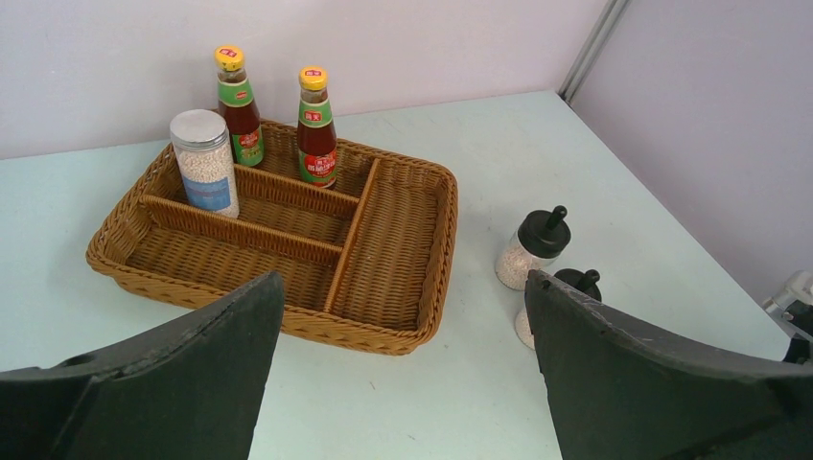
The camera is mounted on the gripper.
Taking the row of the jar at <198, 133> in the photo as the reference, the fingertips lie below it.
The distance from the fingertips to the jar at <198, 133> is 391 millimetres.
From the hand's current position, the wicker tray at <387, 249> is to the left.
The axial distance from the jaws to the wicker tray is 268 millimetres.
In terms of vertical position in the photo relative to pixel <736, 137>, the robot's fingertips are further down.
